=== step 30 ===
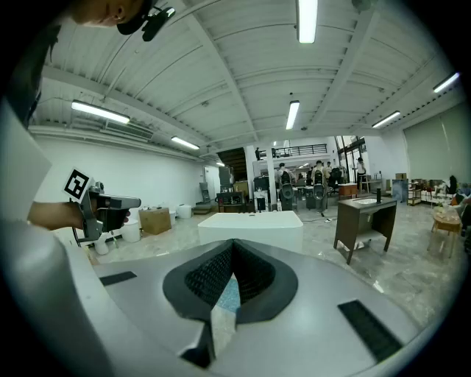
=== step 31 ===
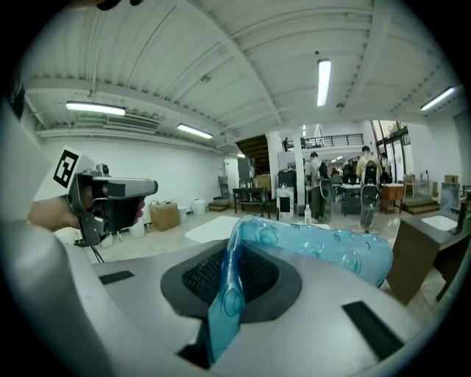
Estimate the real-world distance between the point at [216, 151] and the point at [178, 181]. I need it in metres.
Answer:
2.23
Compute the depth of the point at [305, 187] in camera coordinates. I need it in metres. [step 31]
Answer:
2.87
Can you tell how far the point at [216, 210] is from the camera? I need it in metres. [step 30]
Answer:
4.84
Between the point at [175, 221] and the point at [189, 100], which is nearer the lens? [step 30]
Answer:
point at [189, 100]
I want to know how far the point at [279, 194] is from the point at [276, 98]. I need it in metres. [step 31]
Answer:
2.38
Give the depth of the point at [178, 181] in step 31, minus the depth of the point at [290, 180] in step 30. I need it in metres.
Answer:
0.58
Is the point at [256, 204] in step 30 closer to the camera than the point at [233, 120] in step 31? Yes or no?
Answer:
No
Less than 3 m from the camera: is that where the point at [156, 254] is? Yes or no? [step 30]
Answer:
Yes
